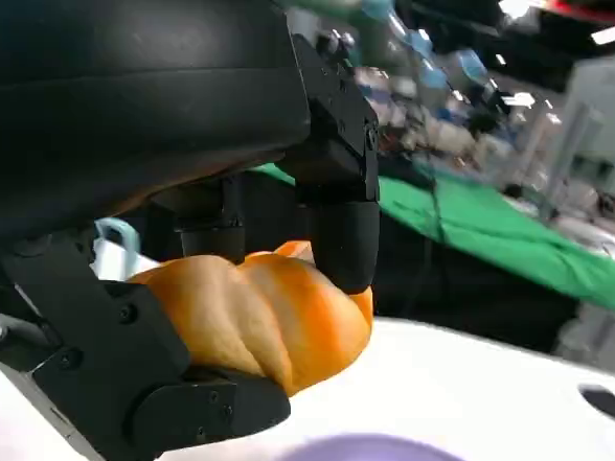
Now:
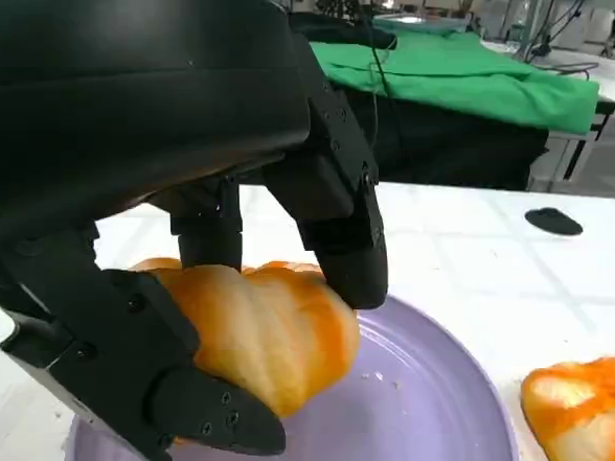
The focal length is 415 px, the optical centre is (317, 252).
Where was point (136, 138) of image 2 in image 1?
on the gripper
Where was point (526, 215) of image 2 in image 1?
[584, 393]
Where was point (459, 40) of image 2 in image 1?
[488, 194]
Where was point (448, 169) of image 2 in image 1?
[485, 319]
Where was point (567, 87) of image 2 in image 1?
[603, 266]
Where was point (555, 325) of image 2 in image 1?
out of view
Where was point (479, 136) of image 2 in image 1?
[519, 294]
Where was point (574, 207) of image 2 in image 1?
out of view
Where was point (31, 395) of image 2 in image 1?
out of view
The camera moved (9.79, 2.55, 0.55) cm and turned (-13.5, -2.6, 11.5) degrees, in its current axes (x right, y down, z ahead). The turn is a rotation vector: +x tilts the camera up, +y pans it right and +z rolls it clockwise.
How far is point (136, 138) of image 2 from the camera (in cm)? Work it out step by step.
Match in image 1: it moves with the camera, so can't triangulate
Depth ≈ 6.1 cm
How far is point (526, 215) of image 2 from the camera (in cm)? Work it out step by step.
Match in image 1: (584, 393)
Lens distortion: small
Corrected for the turn = (584, 393) rotated by (13.5, 2.6, -11.5) degrees = (614, 237)
Parallax in x = 614 - 526 = 88 px
Pixels from centre = 614 - 317 = 297 px
Depth = (focal length * move right - pixels from centre * move ahead) / parallax = (415 * 9.79 - 297 * 0.55) / 88 = (4062.85 - 163.35) / 88 = 3899.5 / 88 = 44.3 cm
